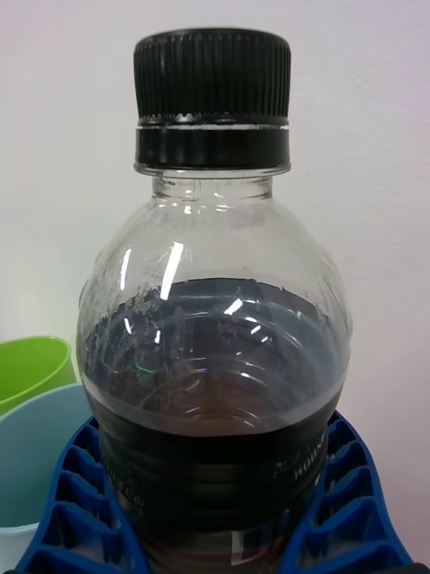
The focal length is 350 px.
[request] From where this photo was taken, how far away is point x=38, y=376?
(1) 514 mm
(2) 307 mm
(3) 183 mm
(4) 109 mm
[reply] (1)
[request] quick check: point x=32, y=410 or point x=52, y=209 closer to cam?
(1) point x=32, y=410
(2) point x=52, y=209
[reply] (1)
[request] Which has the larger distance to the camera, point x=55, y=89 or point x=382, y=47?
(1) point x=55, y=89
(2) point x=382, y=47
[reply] (1)
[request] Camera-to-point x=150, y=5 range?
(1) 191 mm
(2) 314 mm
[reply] (2)
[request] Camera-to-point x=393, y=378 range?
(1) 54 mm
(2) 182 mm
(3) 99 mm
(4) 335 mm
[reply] (4)
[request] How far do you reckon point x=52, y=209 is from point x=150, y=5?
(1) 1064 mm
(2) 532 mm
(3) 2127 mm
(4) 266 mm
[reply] (4)
